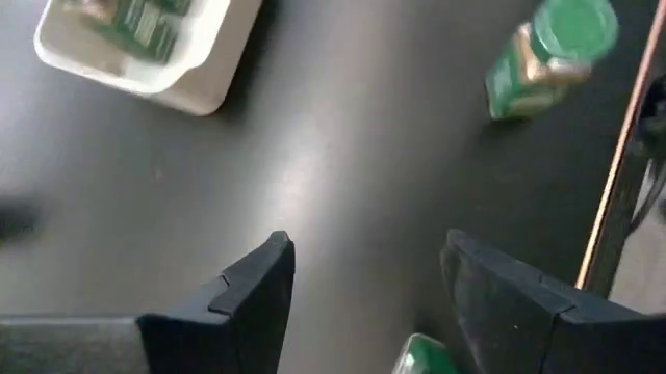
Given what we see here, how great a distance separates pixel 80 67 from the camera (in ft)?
0.933

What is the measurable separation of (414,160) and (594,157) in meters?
0.158

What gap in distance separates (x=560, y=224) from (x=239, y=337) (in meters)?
0.318

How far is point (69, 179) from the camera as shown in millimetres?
344

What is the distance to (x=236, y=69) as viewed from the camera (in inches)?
13.30

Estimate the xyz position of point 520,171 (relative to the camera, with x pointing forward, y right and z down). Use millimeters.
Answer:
(302, 166, -17)

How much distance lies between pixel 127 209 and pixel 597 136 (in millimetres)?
450

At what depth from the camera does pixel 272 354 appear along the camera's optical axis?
8.1 centimetres

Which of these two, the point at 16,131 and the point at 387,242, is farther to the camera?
the point at 16,131

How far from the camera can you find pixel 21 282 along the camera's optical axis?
1.112ft

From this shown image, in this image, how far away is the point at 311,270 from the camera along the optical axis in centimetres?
31.2

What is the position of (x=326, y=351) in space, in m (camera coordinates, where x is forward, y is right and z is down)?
(0.305, -0.009, 0.146)

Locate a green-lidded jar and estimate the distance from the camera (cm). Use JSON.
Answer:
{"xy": [552, 52], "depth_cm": 20.9}

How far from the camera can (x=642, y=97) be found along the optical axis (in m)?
0.292

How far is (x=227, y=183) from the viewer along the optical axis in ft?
1.075

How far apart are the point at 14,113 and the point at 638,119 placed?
0.611 m

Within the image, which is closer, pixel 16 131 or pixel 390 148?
pixel 390 148
